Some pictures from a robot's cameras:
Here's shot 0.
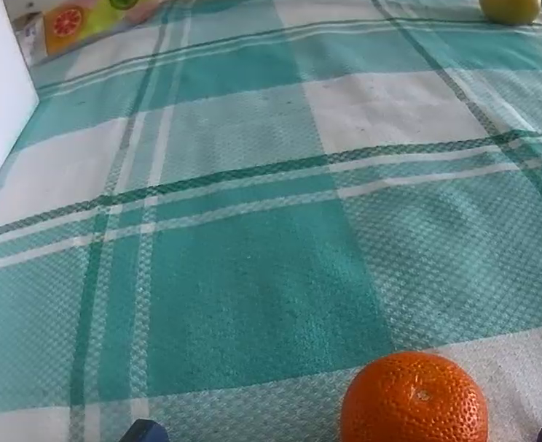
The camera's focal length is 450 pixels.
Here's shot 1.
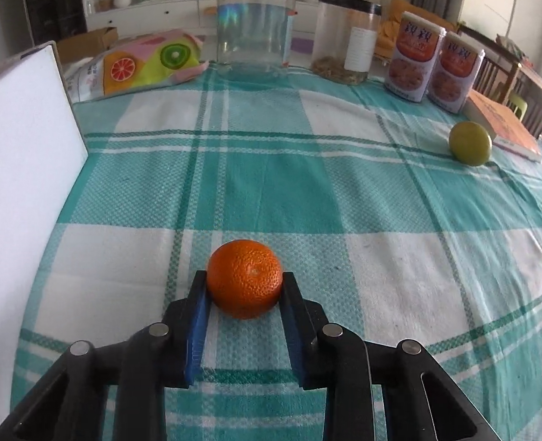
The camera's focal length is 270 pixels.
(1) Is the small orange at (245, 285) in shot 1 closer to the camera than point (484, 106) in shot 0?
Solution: Yes
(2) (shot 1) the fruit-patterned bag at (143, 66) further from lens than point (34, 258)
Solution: Yes
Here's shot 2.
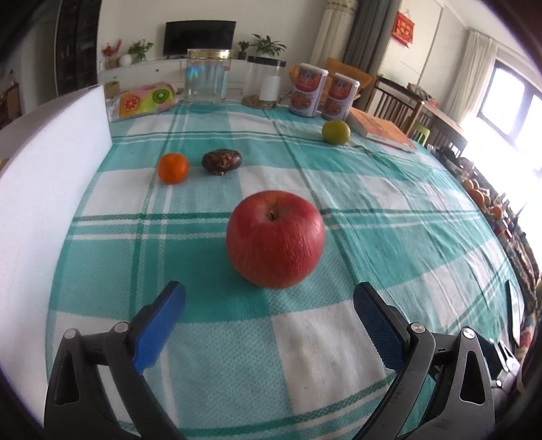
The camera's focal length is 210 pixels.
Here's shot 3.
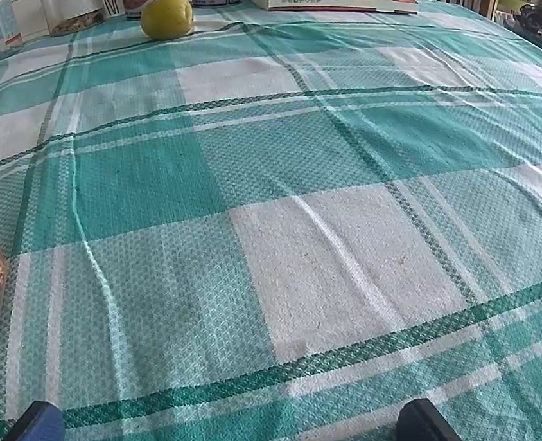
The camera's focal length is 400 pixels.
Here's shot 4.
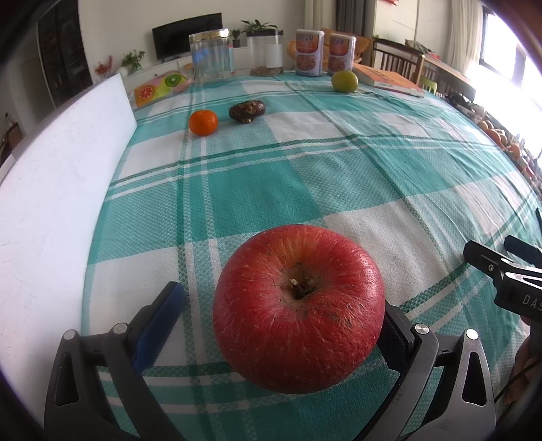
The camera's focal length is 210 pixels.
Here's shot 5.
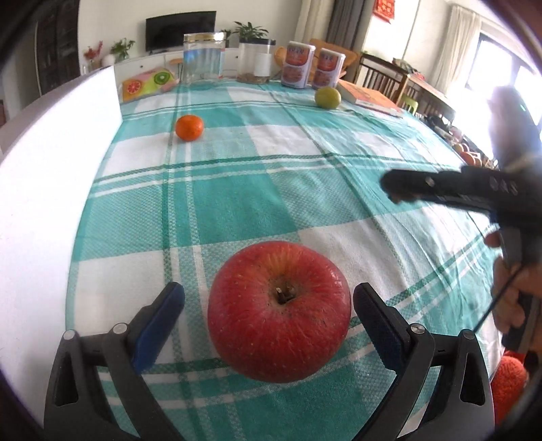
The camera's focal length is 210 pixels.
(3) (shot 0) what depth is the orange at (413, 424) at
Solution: 3.1 in
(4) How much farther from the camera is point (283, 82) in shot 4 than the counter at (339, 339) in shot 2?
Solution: 7.9 in
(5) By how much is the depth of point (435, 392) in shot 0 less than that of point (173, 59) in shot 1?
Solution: 5.9 in
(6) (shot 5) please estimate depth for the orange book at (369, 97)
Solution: 17.6 in
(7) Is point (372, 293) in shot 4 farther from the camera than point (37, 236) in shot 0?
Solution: No
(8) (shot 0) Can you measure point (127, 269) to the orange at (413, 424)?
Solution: 4.6 in
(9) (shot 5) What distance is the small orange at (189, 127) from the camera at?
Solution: 8.0 in
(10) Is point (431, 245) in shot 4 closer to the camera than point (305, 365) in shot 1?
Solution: No
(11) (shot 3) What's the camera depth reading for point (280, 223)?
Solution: 6.4 in
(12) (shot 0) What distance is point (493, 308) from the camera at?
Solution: 4.9 in
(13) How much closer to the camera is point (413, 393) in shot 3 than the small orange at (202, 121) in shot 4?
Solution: 3.5 in
